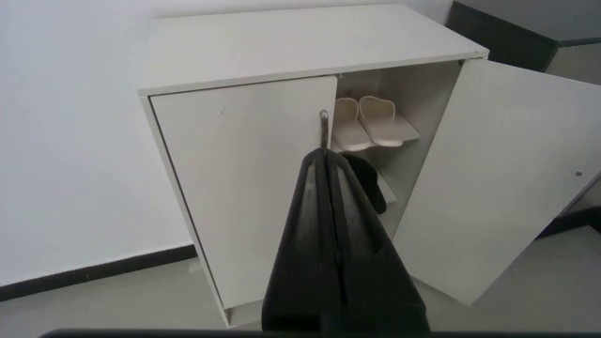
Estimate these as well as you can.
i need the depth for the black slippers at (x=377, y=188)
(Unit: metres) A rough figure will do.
About 0.85 metres from the camera.
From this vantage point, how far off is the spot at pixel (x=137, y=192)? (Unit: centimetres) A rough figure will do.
Close to 83 centimetres.
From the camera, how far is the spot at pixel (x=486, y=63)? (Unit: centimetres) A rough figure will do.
49 centimetres or so.
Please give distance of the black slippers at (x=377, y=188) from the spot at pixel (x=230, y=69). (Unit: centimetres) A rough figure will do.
About 57 centimetres apart.
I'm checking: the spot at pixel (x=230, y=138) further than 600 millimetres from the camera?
no
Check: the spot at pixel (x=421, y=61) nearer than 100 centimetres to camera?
yes
